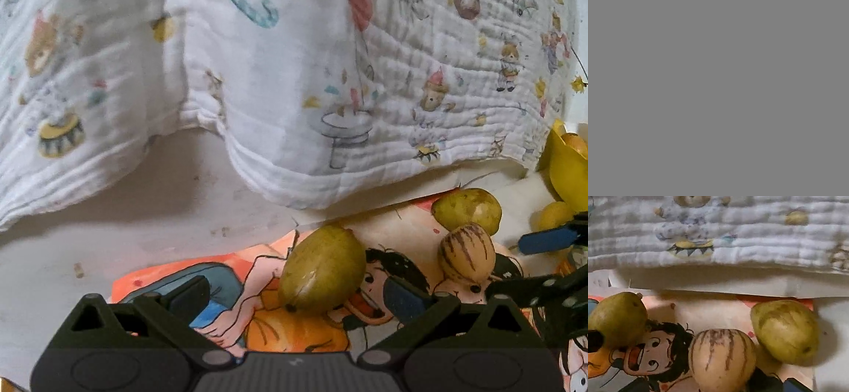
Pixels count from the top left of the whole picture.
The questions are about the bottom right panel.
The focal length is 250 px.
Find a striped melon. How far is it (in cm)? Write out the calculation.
Location: (722, 361)
Opposite edges: (688, 364), (755, 364)
Span in pixels = 755 - 688 = 67 px
True span ≈ 5.0 cm
Distance = focal length × true span / span in pixels = 250 × 5.0 / 67 = 18.7 cm
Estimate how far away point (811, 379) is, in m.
0.196
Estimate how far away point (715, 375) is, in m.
0.173
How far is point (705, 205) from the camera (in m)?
0.172
